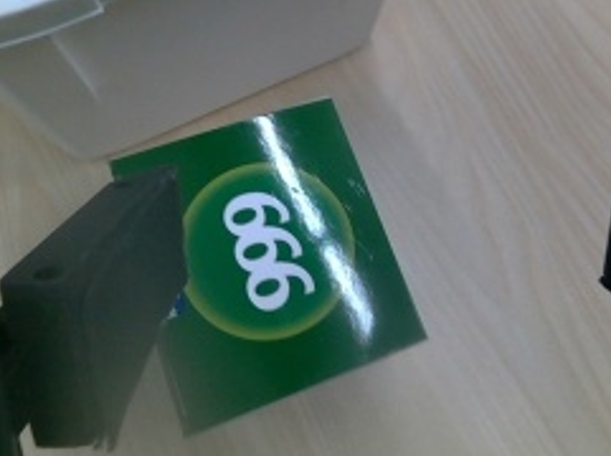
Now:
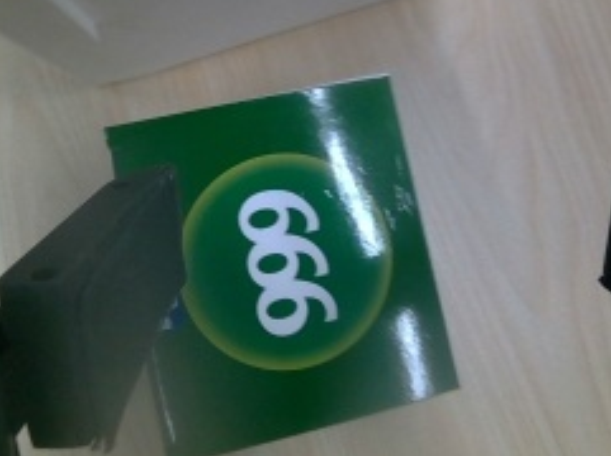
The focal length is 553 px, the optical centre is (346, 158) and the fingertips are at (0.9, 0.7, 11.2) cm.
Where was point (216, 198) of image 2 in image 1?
[204, 205]
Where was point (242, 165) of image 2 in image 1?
[221, 177]
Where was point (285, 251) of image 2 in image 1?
[265, 240]
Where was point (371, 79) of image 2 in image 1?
[318, 102]
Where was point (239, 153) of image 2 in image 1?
[218, 167]
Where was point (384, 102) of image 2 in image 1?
[330, 117]
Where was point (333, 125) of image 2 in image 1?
[292, 138]
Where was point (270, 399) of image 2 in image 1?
[263, 366]
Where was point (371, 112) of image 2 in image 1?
[322, 126]
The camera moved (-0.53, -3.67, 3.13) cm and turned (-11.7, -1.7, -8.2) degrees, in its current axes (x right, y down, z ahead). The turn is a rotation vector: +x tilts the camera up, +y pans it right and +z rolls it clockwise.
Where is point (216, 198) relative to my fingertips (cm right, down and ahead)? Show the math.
Same point in image 1: (204, 205)
Lens distortion: small
With the camera's turn undone = (204, 205) rotated by (11.7, 1.7, 8.2) degrees = (223, 72)
Parallax in y = 72 - 198 = -126 px
Pixels from centre = 72 - 158 = -86 px
Depth = (focal length * move down - pixels from centre * move ahead) / parallax = (553 * (-3.67) - (-86) * 3.13) / (-126) = (-2029.51 - (-269.18)) / (-126) = -1760.33 / (-126) = 14.0 cm
Right of the camera = (x - centre x) * depth / focal length = (216 - 346) * 14.0 / 553 = -3.3 cm
Down from the camera = (y - centre y) * depth / focal length = (198 - 158) * 14.0 / 553 = 1.0 cm
Offset = (right, down, depth) - fingertips = (-3.3, 1.0, 14.0) - (0.9, 0.7, 11.2) = (-4.2, 0.3, 2.8) cm
Between the fingers? no
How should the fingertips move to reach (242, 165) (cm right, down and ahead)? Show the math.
Same point in image 1: (221, 177)
Lens distortion: small
With the camera's turn undone = (221, 177) rotated by (11.7, 1.7, 8.2) degrees = (243, 47)
Parallax in y = 47 - 165 = -118 px
Pixels from centre = 47 - 158 = -111 px
Depth = (focal length * move down - pixels from centre * move ahead) / parallax = (553 * (-3.67) - (-111) * 3.13) / (-118) = (-2029.51 - (-347.43)) / (-118) = -1682.08 / (-118) = 14.3 cm
Right of the camera = (x - centre x) * depth / focal length = (242 - 346) * 14.3 / 553 = -2.7 cm
Down from the camera = (y - centre y) * depth / focal length = (165 - 158) * 14.3 / 553 = 0.2 cm
Offset = (right, down, depth) - fingertips = (-2.7, 0.2, 14.3) - (0.9, 0.7, 11.2) = (-3.6, -0.5, 3.1) cm
Between the fingers? no
